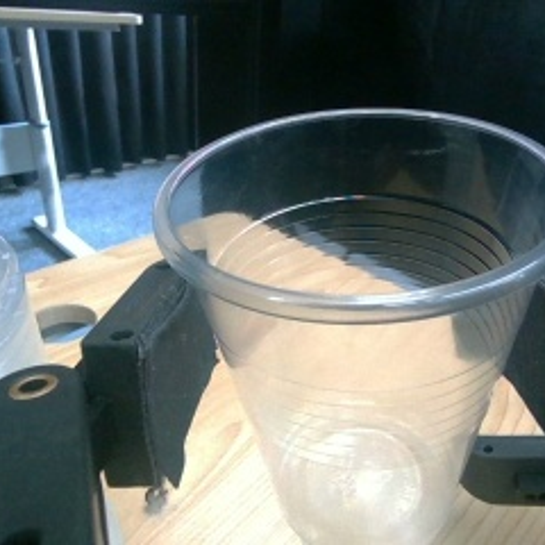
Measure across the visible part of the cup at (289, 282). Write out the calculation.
True span ≈ 6.2 cm
Endpoints: (154, 221), (496, 376)
Apparent span = √((496 − 154)² + (376 − 221)²) = 375 px
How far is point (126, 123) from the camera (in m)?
2.32
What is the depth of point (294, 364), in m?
0.07
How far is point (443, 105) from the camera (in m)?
1.20
